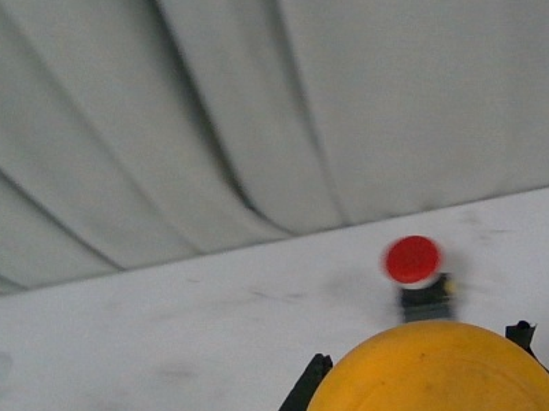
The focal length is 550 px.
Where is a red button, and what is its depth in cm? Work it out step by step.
Position in the image: (412, 259)
Opposite edges: (385, 259), (440, 259)
Apparent span = 440 - 385 = 55 px
Actual span ≈ 3.8 cm
Distance from the camera = focal length × actual span / apparent span = 550 × 3.8 / 55 = 38.0 cm
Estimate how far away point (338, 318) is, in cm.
44.2
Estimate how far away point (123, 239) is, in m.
0.48
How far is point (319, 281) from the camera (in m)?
0.48
